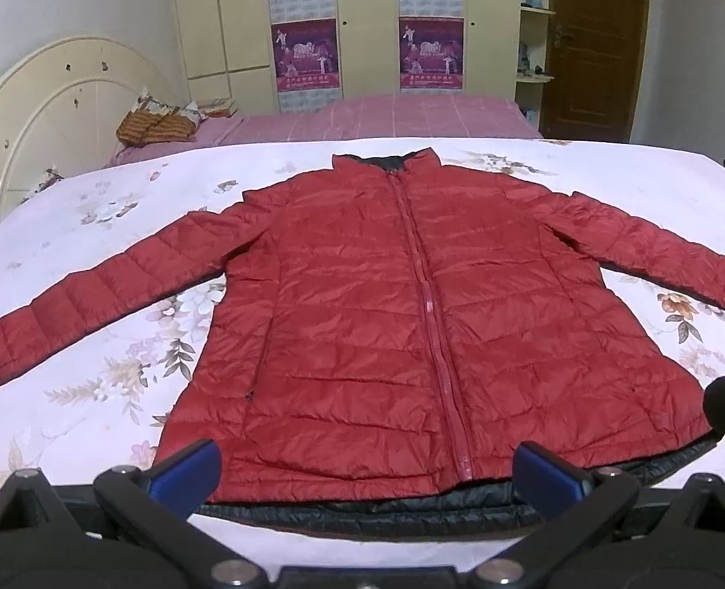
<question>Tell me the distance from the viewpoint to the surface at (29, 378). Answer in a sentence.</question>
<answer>Seen from the camera, the surface at (29, 378) lies at a depth of 399mm.</answer>
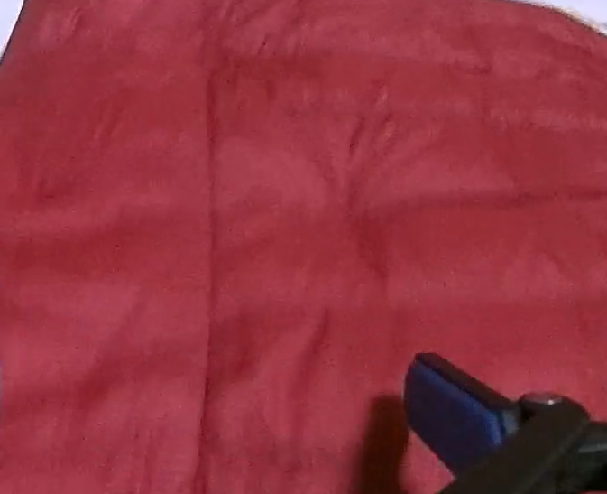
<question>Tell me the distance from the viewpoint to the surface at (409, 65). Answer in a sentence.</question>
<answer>Seen from the camera, the surface at (409, 65) lies at a depth of 340mm.</answer>
